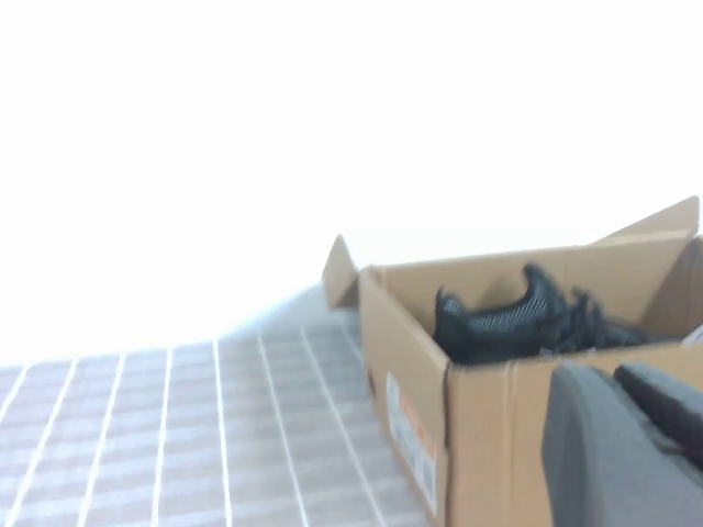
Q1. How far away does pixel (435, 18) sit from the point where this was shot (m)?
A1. 0.691 m

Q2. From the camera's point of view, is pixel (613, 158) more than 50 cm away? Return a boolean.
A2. True

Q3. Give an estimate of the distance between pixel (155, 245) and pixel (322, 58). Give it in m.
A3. 0.258 m

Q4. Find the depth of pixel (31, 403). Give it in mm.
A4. 632 mm

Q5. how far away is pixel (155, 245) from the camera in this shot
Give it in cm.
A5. 69.8 cm

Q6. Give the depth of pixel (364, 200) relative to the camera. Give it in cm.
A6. 73.4 cm

